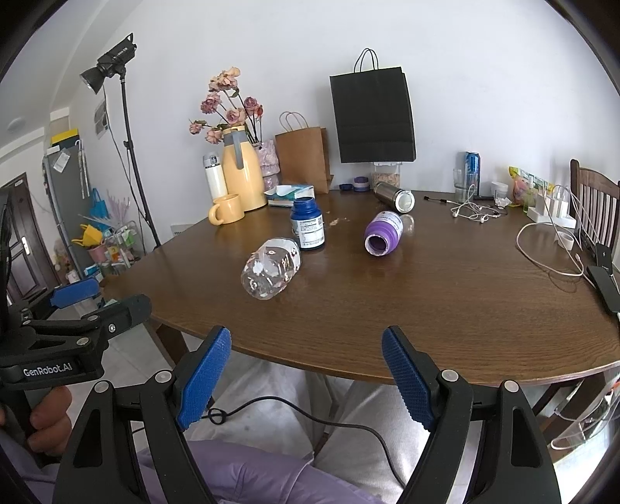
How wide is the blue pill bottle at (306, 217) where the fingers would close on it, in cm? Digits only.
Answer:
6.0
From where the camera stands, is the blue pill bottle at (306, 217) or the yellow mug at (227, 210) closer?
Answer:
blue pill bottle
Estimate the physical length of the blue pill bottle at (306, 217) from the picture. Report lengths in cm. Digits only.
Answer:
10.2
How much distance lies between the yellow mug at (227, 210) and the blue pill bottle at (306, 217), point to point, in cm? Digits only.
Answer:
36.7
